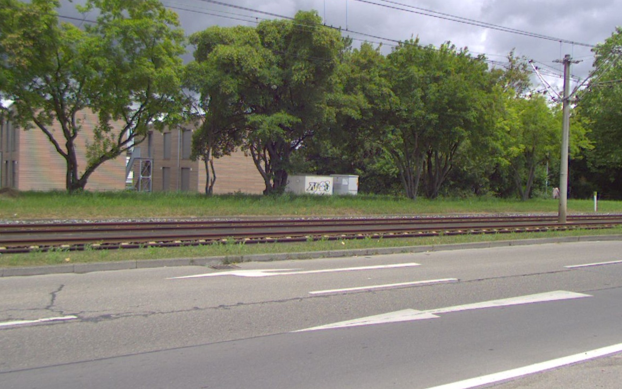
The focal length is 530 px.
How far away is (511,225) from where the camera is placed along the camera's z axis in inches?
735

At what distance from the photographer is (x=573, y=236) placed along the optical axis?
52.5ft

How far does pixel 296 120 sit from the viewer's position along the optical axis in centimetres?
2338

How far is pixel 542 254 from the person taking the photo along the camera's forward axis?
11855 millimetres

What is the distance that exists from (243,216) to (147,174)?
31453 mm

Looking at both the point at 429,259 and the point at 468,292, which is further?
the point at 429,259

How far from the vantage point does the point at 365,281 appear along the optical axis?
26.2 feet

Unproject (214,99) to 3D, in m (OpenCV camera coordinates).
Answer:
(-3.87, -3.63, 20.74)

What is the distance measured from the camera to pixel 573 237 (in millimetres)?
15431

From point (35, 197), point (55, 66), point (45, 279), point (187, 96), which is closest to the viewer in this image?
point (45, 279)

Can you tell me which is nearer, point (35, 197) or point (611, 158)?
point (35, 197)

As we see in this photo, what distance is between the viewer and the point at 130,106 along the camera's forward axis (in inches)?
868

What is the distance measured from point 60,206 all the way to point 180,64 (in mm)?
7956

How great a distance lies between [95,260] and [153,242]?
299 centimetres

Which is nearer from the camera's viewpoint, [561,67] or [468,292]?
[468,292]

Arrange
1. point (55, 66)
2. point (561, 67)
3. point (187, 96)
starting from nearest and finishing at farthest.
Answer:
point (55, 66) < point (187, 96) < point (561, 67)

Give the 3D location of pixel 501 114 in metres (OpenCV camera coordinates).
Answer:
(12.76, -5.19, 36.26)

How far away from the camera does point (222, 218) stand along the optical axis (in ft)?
59.3

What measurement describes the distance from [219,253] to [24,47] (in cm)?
1109

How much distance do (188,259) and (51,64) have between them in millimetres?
13091

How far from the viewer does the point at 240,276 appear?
26.6ft

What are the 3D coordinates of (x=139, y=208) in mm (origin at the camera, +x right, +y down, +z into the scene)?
(-5890, 454, 17815)

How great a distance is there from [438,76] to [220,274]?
71.8ft
